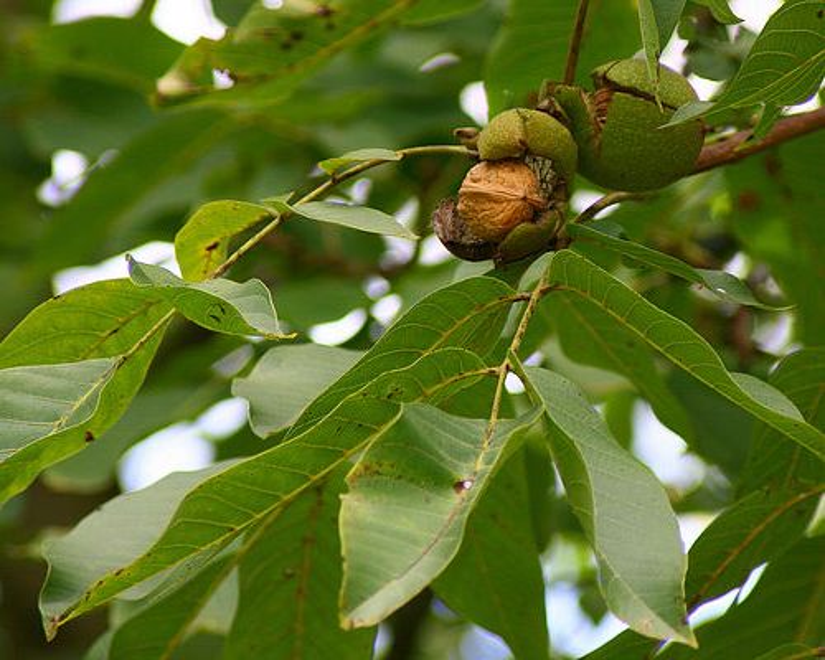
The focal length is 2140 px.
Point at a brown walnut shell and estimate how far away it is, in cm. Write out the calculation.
Position in the image: (499, 198)
Edge pixels: (462, 218), (535, 177)
Size in pixels = √((535 - 462)² + (218 - 177)²) = 84 px
Actual size ≈ 2.8 cm
Distance = focal length · actual size / size in pixels = 2140 · 2.8 / 84 = 71.3 cm
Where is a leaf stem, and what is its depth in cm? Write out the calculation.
Position in the image: (325, 188)
Edge pixels: (210, 274), (461, 146)
Size in pixels = √((461 - 210)² + (274 - 146)²) = 282 px
Actual size ≈ 9.7 cm
Distance = focal length · actual size / size in pixels = 2140 · 9.7 / 282 = 73.6 cm
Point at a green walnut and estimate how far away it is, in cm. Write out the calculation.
Position in the image: (629, 126)
Edge pixels: (546, 83), (695, 160)
Size in pixels = √((695 - 546)² + (160 - 83)²) = 168 px
Actual size ≈ 5.8 cm
Distance = focal length · actual size / size in pixels = 2140 · 5.8 / 168 = 73.9 cm
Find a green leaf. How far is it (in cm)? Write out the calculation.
Position in the image: (269, 480)
Edge pixels: (48, 619), (471, 355)
Size in pixels = √((471 - 48)² + (619 - 355)²) = 499 px
Actual size ≈ 15.3 cm
Distance = focal length · actual size / size in pixels = 2140 · 15.3 / 499 = 65.6 cm
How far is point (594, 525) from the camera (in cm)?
60.6
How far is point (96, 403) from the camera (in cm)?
69.8
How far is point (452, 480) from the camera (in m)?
0.616
